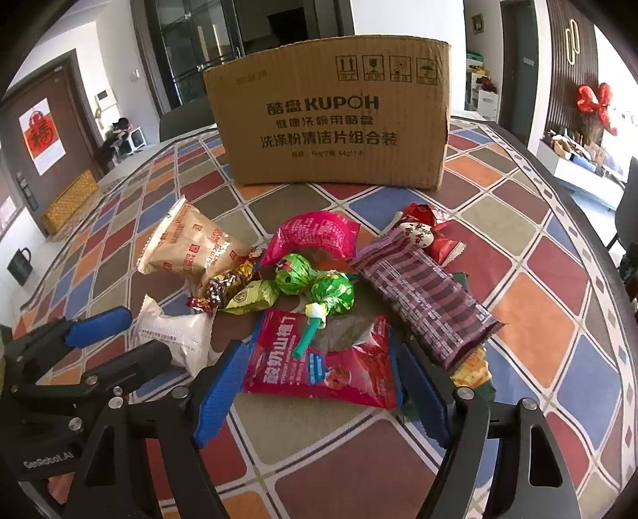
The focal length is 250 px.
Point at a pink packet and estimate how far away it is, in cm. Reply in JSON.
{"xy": [315, 235], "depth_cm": 15.1}
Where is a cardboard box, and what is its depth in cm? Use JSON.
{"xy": [339, 115], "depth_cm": 18.1}
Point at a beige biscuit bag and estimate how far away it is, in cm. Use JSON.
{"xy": [188, 243], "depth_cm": 15.0}
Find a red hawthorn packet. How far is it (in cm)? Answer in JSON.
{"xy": [323, 363], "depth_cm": 11.2}
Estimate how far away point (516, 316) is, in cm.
12.4
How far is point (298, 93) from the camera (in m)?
0.17
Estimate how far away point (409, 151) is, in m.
0.19
